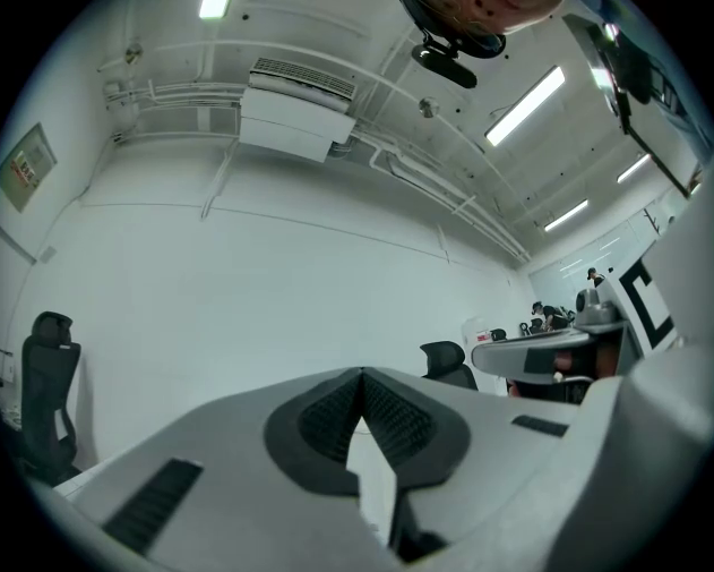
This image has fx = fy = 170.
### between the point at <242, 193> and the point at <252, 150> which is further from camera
the point at <252, 150>

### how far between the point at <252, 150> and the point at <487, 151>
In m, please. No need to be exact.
2.4 m

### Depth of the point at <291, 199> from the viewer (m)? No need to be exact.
1.2 m

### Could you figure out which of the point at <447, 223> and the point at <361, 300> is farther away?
the point at <447, 223>

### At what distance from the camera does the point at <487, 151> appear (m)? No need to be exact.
1.2 m

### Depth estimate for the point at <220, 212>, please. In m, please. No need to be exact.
0.9 m

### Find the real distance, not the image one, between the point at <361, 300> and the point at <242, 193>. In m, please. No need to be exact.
1.2 m

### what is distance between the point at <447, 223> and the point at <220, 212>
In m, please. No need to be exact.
2.7 m

